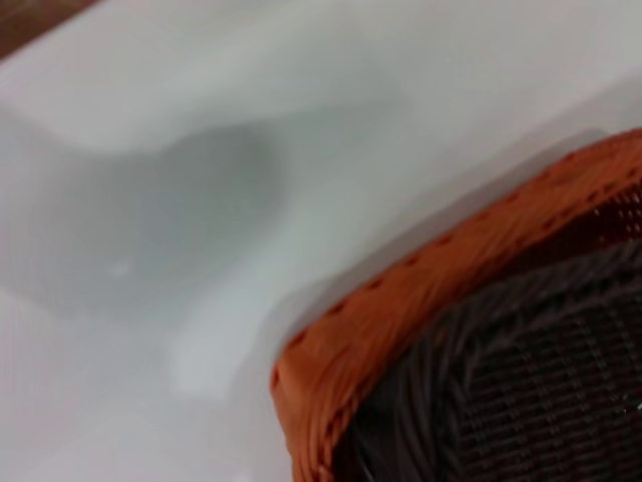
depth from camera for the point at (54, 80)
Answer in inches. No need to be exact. 9 inches
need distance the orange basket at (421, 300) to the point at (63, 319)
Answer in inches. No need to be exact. 6 inches
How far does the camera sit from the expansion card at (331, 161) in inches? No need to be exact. I don't see any expansion card in this image.
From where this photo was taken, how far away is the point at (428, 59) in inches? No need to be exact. 12 inches
